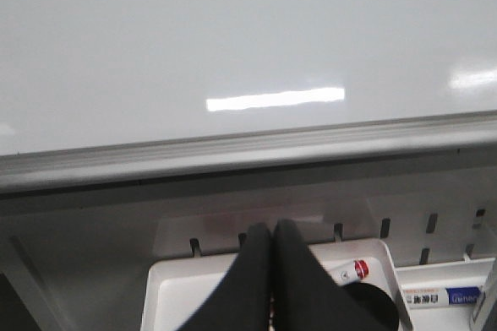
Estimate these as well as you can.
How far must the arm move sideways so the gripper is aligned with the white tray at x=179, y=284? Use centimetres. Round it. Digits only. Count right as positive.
-8
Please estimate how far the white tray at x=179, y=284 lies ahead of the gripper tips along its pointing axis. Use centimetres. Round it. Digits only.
20
